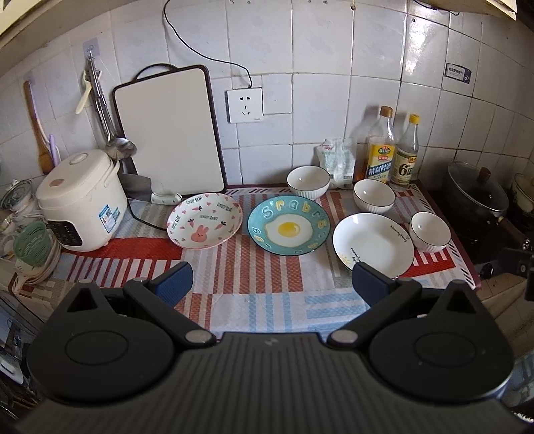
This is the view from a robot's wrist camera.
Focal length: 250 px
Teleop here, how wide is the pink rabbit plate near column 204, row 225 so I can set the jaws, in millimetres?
It measures about 201 millimetres.

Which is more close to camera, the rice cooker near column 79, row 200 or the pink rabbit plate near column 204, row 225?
The closer one is the rice cooker.

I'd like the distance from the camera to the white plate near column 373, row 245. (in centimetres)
57.1 centimetres from the camera.

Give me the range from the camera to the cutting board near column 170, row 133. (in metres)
Roughly 0.613 metres.

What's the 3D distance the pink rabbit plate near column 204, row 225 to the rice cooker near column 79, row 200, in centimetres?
I'd say 33.4 centimetres.

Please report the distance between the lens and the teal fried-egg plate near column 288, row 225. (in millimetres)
About 629 millimetres.

